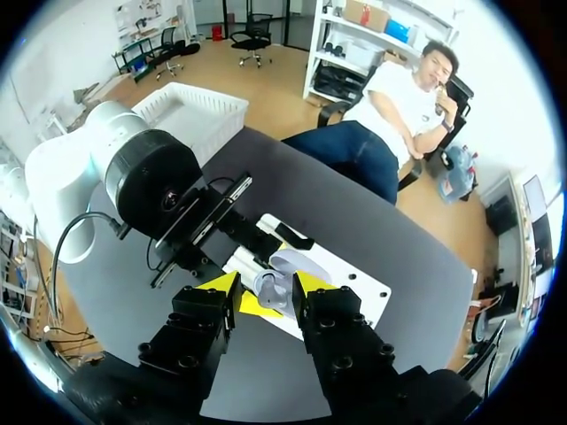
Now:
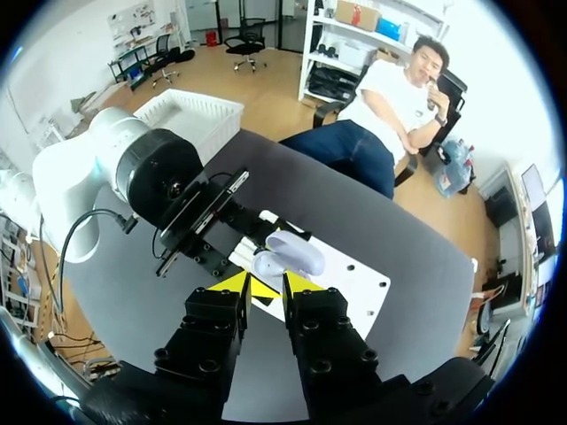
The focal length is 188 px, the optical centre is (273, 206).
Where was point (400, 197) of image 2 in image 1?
[402, 202]
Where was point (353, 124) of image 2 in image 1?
[358, 125]
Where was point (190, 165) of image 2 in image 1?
[187, 170]
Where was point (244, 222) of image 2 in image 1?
[245, 235]
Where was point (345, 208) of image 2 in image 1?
[349, 214]
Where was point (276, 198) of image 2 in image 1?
[278, 202]
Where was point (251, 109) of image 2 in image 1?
[255, 105]
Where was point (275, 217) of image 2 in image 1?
[277, 221]
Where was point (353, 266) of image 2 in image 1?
[354, 275]
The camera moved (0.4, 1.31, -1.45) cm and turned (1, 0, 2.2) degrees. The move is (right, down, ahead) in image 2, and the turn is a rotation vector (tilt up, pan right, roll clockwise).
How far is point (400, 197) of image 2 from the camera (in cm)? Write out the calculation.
In image 1: (402, 202)
Lens distortion: too large to triangulate
Estimated depth: about 130.6 cm
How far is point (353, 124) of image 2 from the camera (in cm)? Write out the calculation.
In image 1: (358, 125)
Lens distortion: too large to triangulate
Estimated depth: about 78.1 cm
